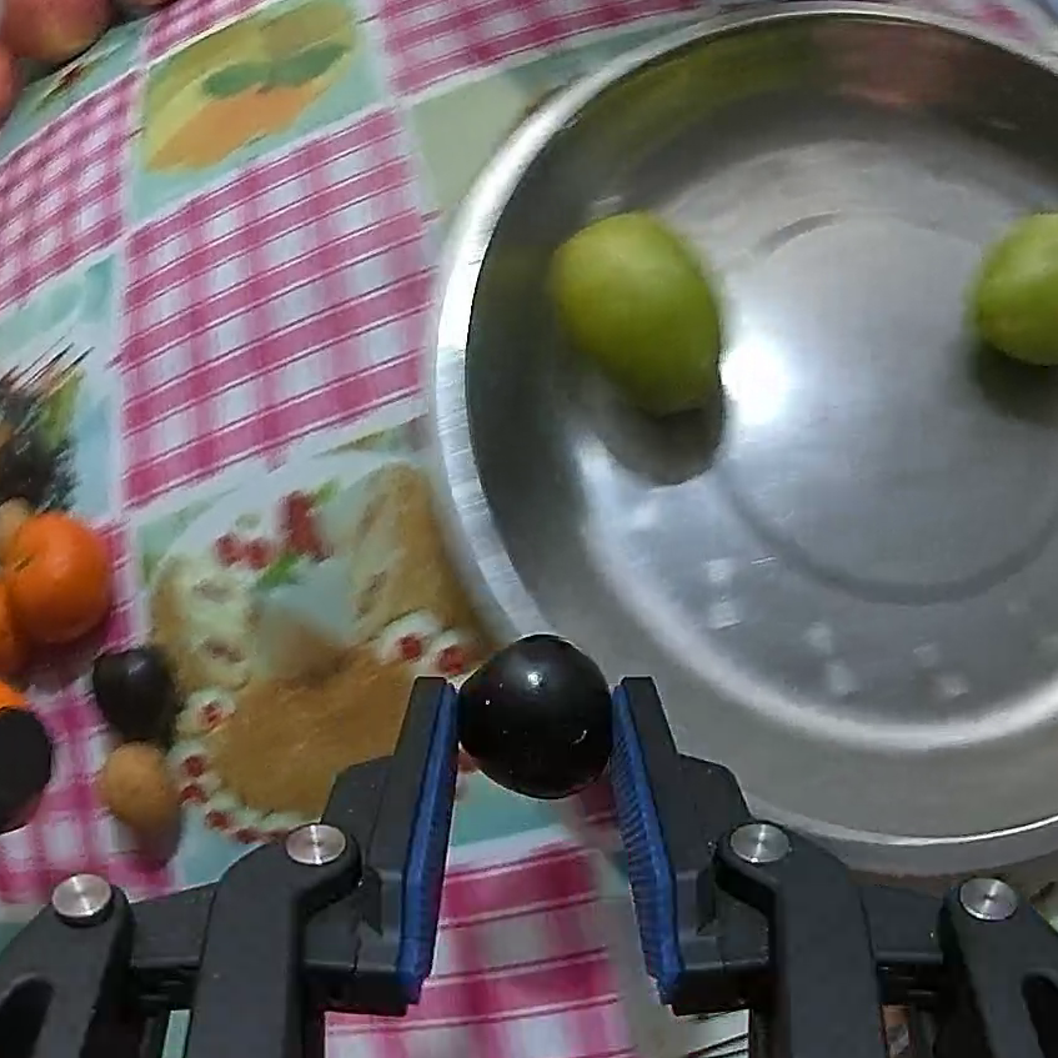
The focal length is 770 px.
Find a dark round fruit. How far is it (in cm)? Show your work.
Pixel: (536, 733)
Edges: (485, 774), (595, 664)
Apparent size = √((595 − 485)² + (774 − 664)²) = 156 px
Real size ≈ 2.5 cm
Depth = focal length × real size ÷ apparent size = 770 × 2.5 ÷ 156 = 12.3 cm
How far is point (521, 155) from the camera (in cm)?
19.1
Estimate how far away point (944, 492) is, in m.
0.173
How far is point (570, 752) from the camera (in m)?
0.116
